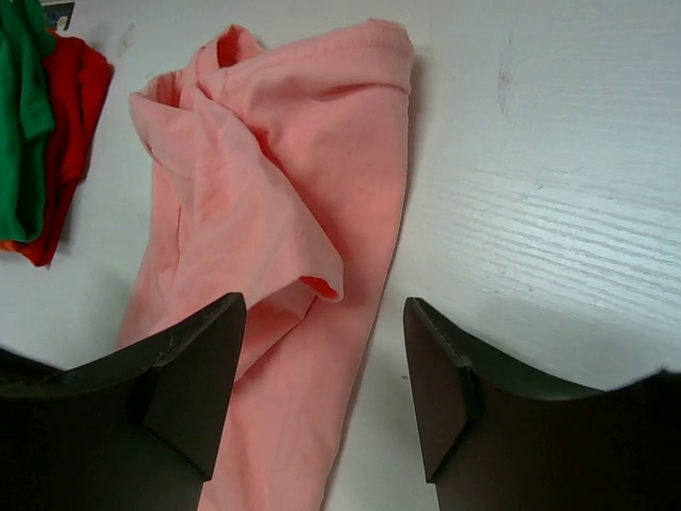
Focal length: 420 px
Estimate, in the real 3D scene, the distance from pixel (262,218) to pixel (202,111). roughly 3.3 inches
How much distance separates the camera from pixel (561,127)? roughly 6.7 inches
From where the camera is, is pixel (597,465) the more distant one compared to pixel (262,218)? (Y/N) N
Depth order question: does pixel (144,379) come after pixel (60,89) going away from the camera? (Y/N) N
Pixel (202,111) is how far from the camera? roughly 9.0 inches
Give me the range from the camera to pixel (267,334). roughly 8.3 inches
